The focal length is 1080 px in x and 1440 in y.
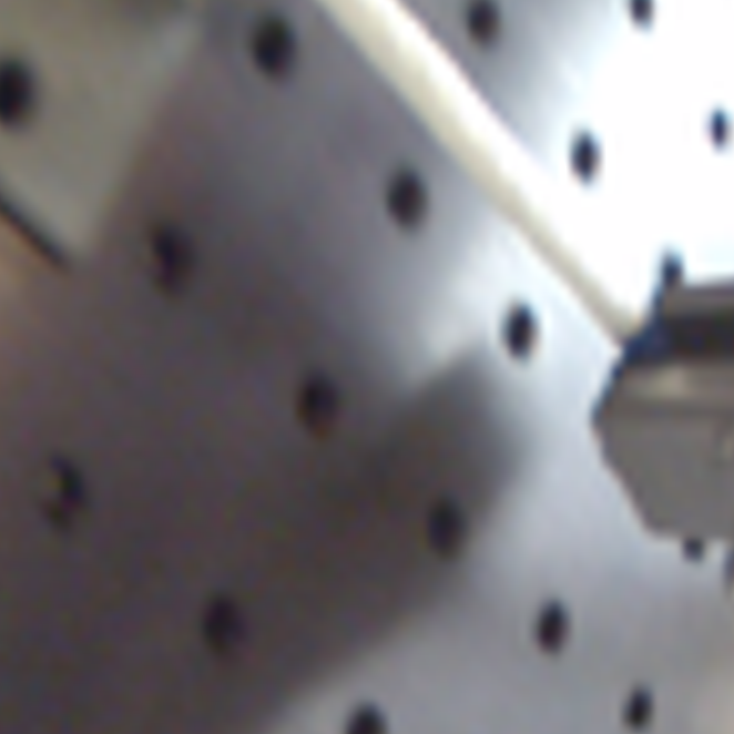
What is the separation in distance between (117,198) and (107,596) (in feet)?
0.114

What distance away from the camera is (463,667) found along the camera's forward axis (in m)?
0.152

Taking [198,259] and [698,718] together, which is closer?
[198,259]

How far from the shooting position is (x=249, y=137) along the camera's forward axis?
13.1 centimetres

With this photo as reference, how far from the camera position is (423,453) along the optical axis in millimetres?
147

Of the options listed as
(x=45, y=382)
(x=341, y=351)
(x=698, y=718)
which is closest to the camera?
(x=45, y=382)

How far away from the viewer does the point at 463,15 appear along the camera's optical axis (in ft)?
0.491

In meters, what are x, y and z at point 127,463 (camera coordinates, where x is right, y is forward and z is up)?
(-0.028, 0.123, -0.008)

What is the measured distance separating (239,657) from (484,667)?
0.040 meters

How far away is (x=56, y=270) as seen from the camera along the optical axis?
11.8 cm

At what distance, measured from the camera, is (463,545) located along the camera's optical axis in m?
0.151

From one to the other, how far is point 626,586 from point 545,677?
2.0cm

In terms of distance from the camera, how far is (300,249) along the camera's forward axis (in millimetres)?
136

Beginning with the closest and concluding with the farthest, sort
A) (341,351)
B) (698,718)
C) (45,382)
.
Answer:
(45,382) < (341,351) < (698,718)

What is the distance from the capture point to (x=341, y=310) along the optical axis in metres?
0.139

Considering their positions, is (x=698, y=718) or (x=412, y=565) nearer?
(x=412, y=565)

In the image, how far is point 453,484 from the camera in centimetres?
15.0

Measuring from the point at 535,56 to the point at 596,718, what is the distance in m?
0.079

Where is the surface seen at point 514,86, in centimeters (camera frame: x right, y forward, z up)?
(2.2, 15.4, 3.1)

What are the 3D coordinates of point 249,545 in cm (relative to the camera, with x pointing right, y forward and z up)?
(-1.5, 13.2, -1.7)

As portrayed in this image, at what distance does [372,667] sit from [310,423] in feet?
0.086

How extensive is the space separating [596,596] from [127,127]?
9.3 centimetres
